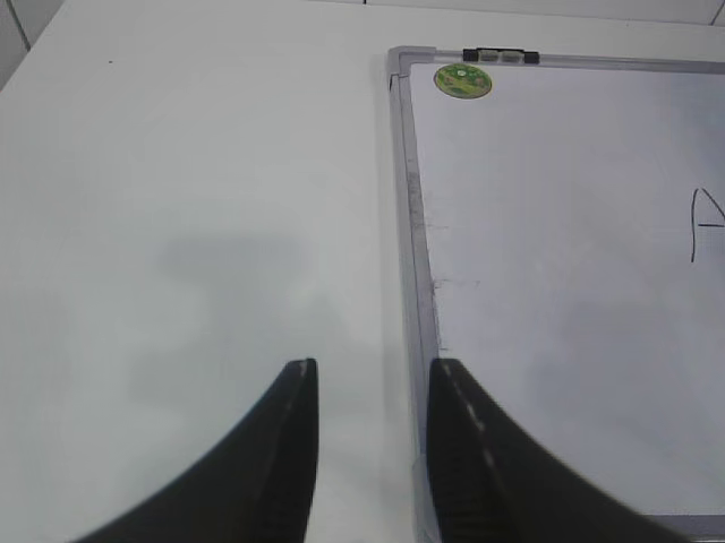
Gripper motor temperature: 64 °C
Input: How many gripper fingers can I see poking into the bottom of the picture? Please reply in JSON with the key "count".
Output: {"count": 2}
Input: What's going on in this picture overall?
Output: A robot's gripper is pointing over a pale, mostly empty tabletop with a grey-framed whiteboard lying on the right. The board has a green oval sticker near its top left corner and some black lines drawn near the right edge of the view. A small black item with silvery sections sits along the board's top edge.
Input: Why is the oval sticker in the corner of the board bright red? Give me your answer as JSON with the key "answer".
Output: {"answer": "The oval sticker isn't red; it is mostly green."}
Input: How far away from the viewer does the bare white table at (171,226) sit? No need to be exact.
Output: 404 mm
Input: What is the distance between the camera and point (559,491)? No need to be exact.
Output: 72 mm
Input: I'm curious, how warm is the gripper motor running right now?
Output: The gripper motor is at 64 °C.
